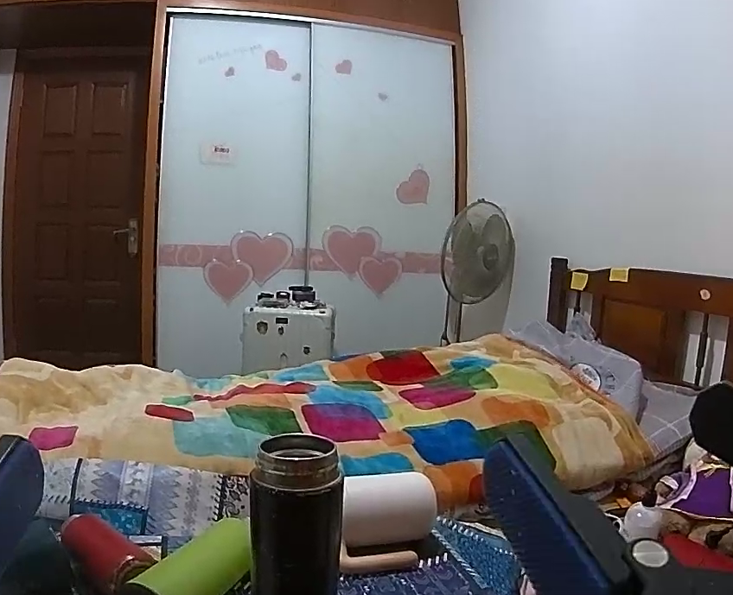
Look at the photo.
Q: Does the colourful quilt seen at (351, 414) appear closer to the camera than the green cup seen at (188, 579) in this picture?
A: No
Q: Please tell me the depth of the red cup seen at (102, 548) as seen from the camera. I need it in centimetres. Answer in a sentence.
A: The red cup seen at (102, 548) lies at roughly 41.4 cm from the camera.
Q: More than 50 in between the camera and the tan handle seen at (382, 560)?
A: No
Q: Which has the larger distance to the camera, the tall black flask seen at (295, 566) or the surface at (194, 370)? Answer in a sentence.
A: Comparing the surface at (194, 370) and the tall black flask seen at (295, 566), the more distant object is the surface at (194, 370).
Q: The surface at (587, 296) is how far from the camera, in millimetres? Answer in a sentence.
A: The z-distance from the camera to the surface at (587, 296) is 1800 mm.
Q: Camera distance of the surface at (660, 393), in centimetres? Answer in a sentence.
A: Measured from the camera, the surface at (660, 393) is 134.7 cm away.
